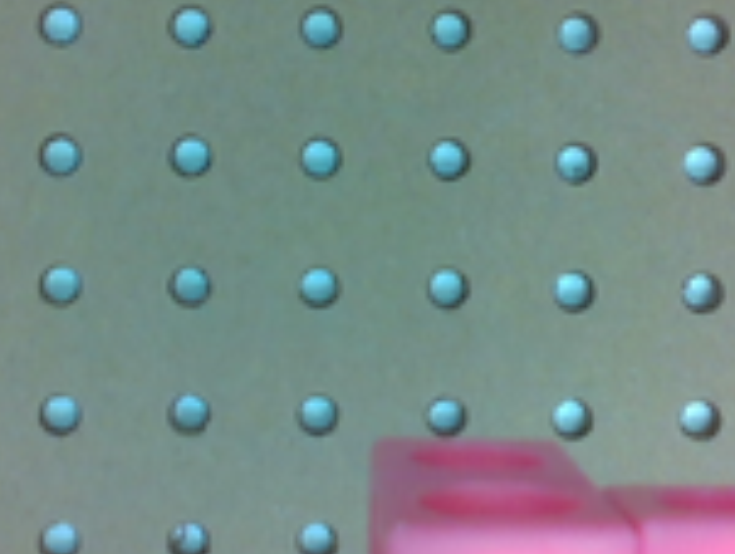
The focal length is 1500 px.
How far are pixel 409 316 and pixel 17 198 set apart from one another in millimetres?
80

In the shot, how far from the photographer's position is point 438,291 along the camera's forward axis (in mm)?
298

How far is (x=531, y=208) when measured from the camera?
11.67 inches

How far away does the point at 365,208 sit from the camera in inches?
11.60

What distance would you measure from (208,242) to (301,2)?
0.050m

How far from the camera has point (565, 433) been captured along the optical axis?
0.988 feet

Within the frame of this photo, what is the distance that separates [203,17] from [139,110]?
0.073ft

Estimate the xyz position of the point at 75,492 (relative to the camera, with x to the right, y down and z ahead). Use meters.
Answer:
(-0.057, 0.042, 0.295)

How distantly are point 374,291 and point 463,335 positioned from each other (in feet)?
0.064

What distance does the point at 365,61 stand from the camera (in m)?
0.293

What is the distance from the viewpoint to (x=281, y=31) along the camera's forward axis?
292 millimetres

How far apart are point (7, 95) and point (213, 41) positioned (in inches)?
1.62

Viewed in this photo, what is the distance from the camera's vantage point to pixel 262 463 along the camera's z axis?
297mm

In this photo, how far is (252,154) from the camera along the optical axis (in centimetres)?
29.3

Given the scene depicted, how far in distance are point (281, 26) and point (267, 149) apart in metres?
0.024

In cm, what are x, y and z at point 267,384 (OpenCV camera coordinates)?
(-2.0, 2.1, 29.6)

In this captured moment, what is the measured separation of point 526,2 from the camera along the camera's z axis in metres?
0.294

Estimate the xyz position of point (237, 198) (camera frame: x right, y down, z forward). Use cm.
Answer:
(-2.5, -1.5, 29.3)
